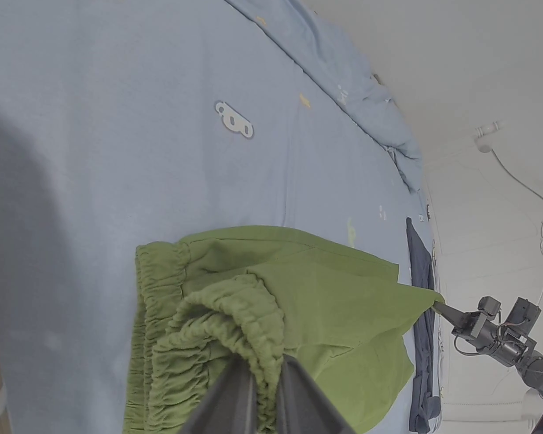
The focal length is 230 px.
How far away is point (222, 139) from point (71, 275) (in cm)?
17.2

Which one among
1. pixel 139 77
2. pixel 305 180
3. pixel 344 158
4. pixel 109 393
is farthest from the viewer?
pixel 344 158

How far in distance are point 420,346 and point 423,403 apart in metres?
0.18

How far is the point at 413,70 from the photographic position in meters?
1.25

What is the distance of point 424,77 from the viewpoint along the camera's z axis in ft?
4.17

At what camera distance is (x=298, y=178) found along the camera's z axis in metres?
0.28

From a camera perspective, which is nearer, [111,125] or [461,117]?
[111,125]

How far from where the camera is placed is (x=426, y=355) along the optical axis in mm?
526

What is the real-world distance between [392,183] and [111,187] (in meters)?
0.71

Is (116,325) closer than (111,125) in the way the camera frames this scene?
Yes

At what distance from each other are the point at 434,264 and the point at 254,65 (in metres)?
1.08

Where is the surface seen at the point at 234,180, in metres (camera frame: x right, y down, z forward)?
(-0.034, -0.034, 0.210)

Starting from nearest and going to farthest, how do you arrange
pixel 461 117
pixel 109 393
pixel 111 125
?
pixel 109 393 < pixel 111 125 < pixel 461 117

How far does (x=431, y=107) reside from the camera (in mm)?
1330

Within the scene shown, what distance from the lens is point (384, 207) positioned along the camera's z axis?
52.1cm

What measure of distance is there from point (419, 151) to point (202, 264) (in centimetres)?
96.7

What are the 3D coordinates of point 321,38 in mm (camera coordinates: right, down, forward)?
(112, -400, 434)

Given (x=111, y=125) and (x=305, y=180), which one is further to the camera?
(x=305, y=180)

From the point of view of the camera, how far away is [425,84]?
4.321 ft

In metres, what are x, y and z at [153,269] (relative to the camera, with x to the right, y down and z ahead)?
(-0.068, 0.030, 0.120)

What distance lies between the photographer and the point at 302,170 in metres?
0.30

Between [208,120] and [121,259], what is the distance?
0.496ft

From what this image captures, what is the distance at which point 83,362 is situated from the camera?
0.09m
